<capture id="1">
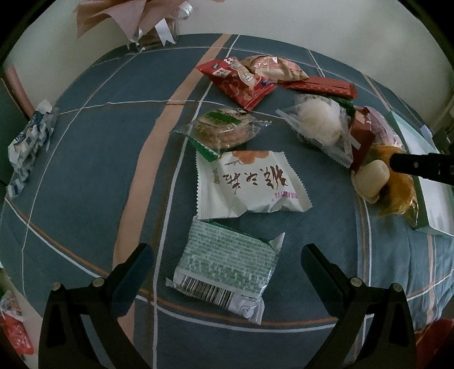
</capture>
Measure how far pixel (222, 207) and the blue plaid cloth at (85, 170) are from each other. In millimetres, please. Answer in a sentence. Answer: distance from pixel (222, 207) to the blue plaid cloth at (85, 170) is roughly 168 mm
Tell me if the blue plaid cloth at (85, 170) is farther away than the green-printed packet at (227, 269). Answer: Yes.
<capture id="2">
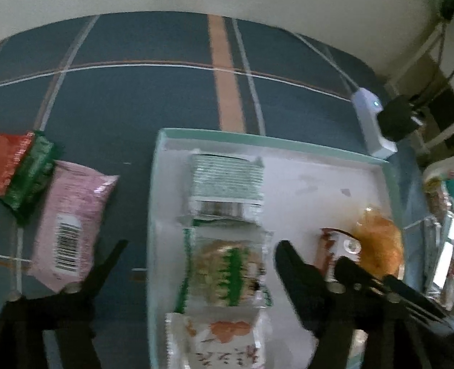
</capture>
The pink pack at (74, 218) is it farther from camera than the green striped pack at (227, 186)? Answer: No.
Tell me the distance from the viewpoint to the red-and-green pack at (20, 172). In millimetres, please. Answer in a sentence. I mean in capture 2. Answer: The estimated depth of the red-and-green pack at (20, 172) from the camera is 125 mm.
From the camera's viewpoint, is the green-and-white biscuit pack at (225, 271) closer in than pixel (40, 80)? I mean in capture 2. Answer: Yes.
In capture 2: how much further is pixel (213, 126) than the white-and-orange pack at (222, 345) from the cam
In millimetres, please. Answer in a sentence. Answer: Seen from the camera, pixel (213, 126) lies further off than the white-and-orange pack at (222, 345) by about 86 mm.
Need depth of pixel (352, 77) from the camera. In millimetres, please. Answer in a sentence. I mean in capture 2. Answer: From where the picture was taken, pixel (352, 77) is about 358 mm away.
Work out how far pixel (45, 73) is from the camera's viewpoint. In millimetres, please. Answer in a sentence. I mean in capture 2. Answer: The z-distance from the camera to pixel (45, 73) is 187 mm.
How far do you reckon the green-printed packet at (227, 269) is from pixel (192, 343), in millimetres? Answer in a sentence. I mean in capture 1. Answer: The Euclidean distance from the green-printed packet at (227, 269) to pixel (192, 343) measures 74 mm.
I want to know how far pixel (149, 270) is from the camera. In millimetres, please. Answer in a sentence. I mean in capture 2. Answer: The picture puts pixel (149, 270) at a depth of 134 mm.
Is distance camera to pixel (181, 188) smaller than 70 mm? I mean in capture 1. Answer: No.
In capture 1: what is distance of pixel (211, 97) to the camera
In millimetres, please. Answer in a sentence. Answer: The distance from the camera to pixel (211, 97) comes out to 197 mm.
